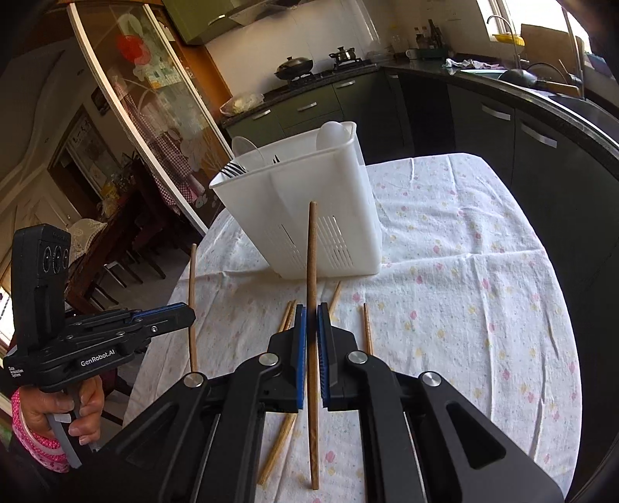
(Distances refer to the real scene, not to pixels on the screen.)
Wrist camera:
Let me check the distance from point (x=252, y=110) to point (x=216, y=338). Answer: 1.704 metres.
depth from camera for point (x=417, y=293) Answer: 0.226 metres.
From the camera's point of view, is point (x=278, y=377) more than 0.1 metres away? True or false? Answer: False.
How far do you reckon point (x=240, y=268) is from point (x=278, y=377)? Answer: 0.306 metres.
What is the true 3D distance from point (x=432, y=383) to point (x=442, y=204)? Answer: 0.291 metres.
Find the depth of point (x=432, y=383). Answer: 0.063 metres.
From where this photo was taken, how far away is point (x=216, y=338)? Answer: 0.288 metres.
